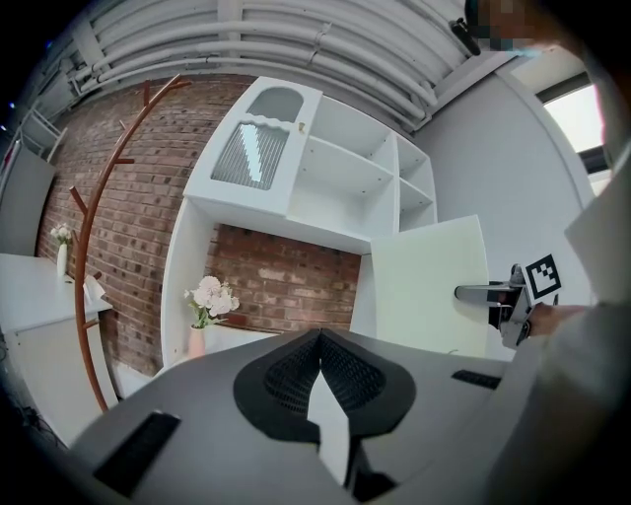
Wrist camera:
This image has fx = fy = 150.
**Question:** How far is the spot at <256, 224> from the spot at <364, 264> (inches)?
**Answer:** Around 19.8 in.

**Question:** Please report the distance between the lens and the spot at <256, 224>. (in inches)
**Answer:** Around 20.3 in.

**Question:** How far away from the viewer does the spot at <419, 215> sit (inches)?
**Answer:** Around 27.7 in.

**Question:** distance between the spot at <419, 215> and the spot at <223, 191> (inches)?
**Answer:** Around 34.7 in.

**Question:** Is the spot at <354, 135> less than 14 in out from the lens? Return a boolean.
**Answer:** False

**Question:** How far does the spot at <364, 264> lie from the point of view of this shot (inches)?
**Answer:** Around 27.2 in.

